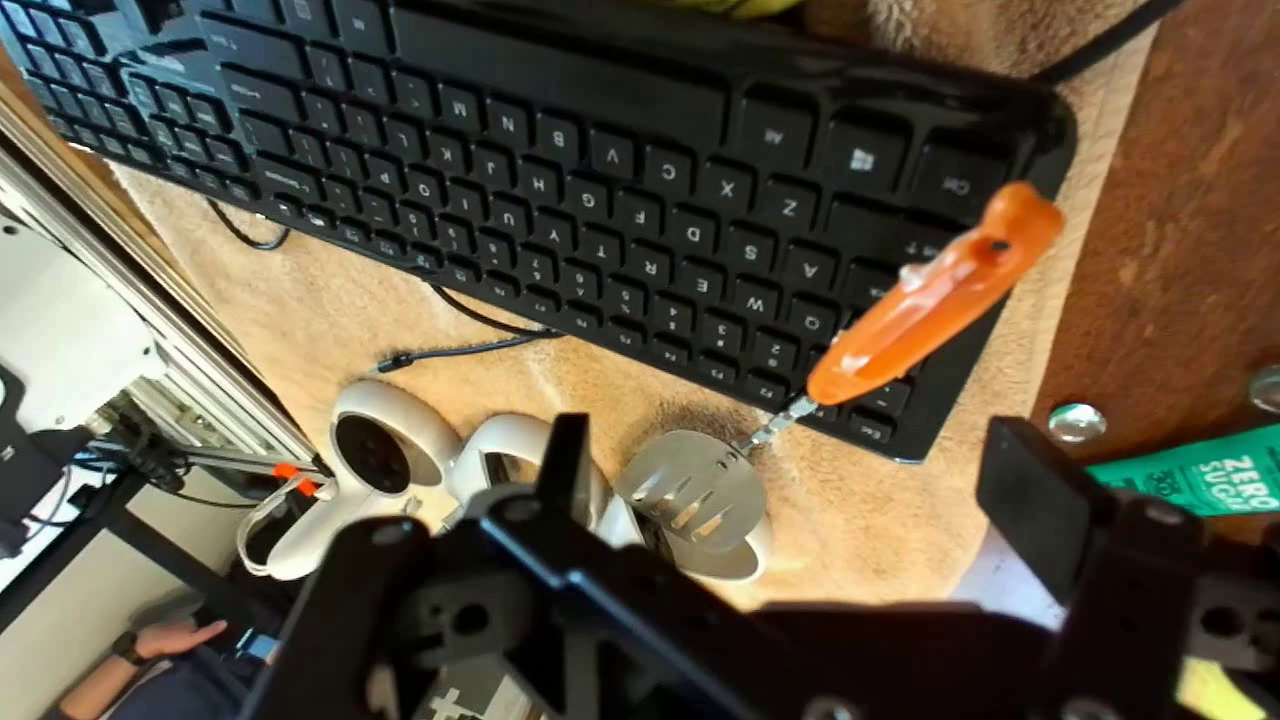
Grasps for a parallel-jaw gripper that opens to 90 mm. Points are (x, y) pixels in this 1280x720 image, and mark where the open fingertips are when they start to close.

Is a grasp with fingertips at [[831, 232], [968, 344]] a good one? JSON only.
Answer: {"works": true}

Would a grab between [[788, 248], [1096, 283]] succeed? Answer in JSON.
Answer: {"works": true}

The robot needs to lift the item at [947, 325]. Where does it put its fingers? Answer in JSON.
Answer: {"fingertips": [[790, 220], [1069, 319]]}

